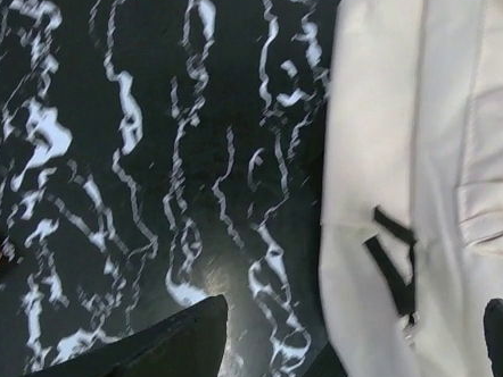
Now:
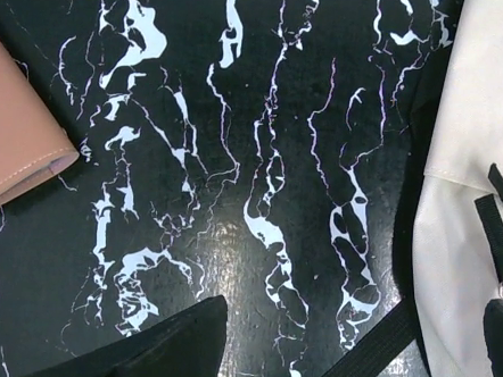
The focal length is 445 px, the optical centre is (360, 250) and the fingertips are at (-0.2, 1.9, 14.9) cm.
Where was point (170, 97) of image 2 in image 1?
[81, 188]
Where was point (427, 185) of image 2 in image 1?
[325, 233]
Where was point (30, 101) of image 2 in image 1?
out of view
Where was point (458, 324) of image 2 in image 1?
[368, 359]
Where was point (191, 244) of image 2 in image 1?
[122, 320]
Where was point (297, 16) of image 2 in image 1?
[189, 95]
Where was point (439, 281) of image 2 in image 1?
[348, 320]
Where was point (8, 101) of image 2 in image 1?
out of view
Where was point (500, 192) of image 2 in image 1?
[391, 229]
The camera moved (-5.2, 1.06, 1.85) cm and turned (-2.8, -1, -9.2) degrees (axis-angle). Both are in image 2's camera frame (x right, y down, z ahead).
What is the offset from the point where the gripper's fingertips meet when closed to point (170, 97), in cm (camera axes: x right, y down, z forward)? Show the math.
Match in image 1: (81, 188)
Lens distortion: small
With the camera's turn undone = (81, 188) rotated by (2.8, 1, 9.2) degrees = (104, 123)
Disparity in x = 104 - 170 = -66 px
Pixels from centre = 104 - 360 = -256 px
Depth = (focal length * move right - pixels from centre * move ahead) / disparity = (445 * (-5.2) - (-256) * 1.85) / (-66) = (-2314 - (-473.6)) / (-66) = -1840.4 / (-66) = 27.9 cm
Right of the camera = (x - centre x) * depth / focal length = (170 - 360) * 27.9 / 445 = -11.9 cm
Down from the camera = (y - centre y) * depth / focal length = (97 - 250) * 27.9 / 445 = -9.6 cm
From the fingertips = (right, down, depth) - fingertips = (-11.9, -9.6, 27.9) - (-0.2, 1.9, 14.9) = (-11.7, -11.5, 13.0) cm
Is that point where the fingertips would close? no
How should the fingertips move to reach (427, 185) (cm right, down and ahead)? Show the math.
Match in image 1: (325, 233)
Lens distortion: small
With the camera's turn undone = (325, 233) rotated by (2.8, 1, 9.2) degrees = (338, 207)
Disparity in x = 338 - 427 = -89 px
Pixels from centre = 338 - 360 = -22 px
Depth = (focal length * move right - pixels from centre * move ahead) / disparity = (445 * (-5.2) - (-22) * 1.85) / (-89) = (-2314 - (-40.7)) / (-89) = -2273.3 / (-89) = 25.5 cm
Right of the camera = (x - centre x) * depth / focal length = (427 - 360) * 25.5 / 445 = 3.8 cm
Down from the camera = (y - centre y) * depth / focal length = (185 - 250) * 25.5 / 445 = -3.7 cm
From the fingertips = (right, down, depth) - fingertips = (3.8, -3.7, 25.5) - (-0.2, 1.9, 14.9) = (4.0, -5.6, 10.6) cm
Is that point where the fingertips would close? no
